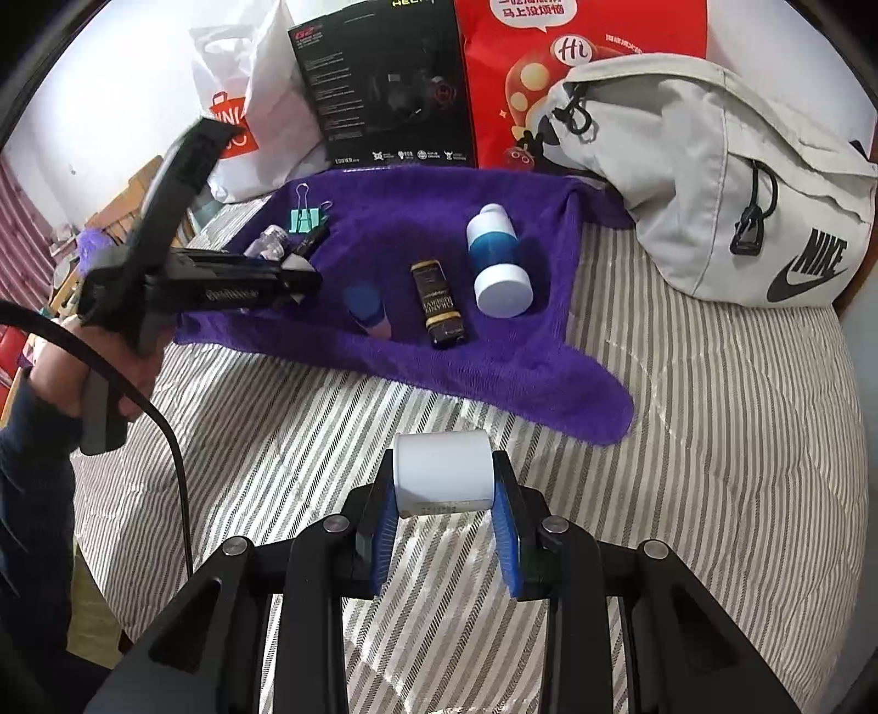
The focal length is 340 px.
- Take the white cylinder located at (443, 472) as the reference point: in the frame, is the black case located at (404, 95) up or down from it?
- Up
- Is the white cylinder less wide than 0.05 meters? Yes or no?
- Yes
- If a person carried the black case located at (404, 95) to the white cylinder, would they be moving it farther from the camera or closer to the camera?
- Closer
